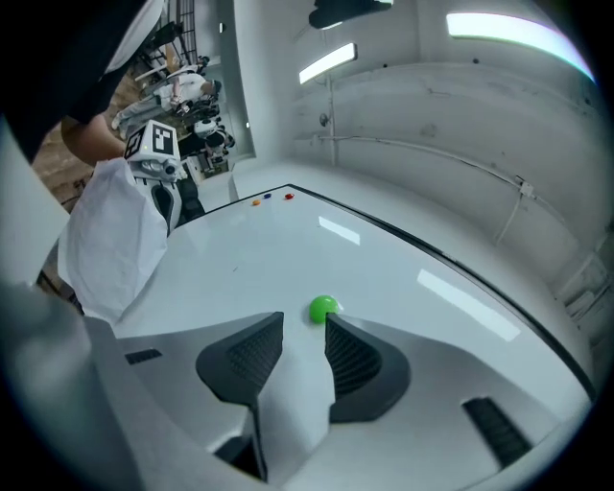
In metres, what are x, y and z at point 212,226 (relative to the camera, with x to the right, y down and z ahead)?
(-0.285, -0.051, 0.386)

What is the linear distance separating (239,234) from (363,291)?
0.932ft

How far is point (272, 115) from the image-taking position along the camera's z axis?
2.408 m

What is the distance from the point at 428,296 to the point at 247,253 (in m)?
0.274

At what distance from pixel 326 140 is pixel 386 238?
258.8 centimetres

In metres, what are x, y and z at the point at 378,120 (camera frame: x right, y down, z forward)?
(0.811, -1.420, 1.265)

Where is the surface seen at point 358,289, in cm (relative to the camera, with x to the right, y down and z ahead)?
(5.8, 5.2, 15.8)

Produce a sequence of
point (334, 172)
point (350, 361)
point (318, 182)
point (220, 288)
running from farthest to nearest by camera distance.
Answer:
1. point (334, 172)
2. point (318, 182)
3. point (220, 288)
4. point (350, 361)

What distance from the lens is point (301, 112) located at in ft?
8.110

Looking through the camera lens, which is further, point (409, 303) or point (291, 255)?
point (291, 255)

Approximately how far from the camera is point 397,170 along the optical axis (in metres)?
1.336

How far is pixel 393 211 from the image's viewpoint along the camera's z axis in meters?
1.086

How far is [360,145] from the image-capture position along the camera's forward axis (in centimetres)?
162.0

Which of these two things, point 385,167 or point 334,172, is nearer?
point 385,167

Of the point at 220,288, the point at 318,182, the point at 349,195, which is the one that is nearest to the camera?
the point at 220,288

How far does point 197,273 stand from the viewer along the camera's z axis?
0.736 ft

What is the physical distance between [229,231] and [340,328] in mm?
344

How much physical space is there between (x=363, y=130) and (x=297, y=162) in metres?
1.569

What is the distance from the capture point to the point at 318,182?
1.700 metres

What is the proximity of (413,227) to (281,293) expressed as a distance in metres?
1.108

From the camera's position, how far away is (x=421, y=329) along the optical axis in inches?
4.12

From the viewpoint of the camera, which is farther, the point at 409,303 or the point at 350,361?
the point at 409,303

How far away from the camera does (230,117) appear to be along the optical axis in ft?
8.036
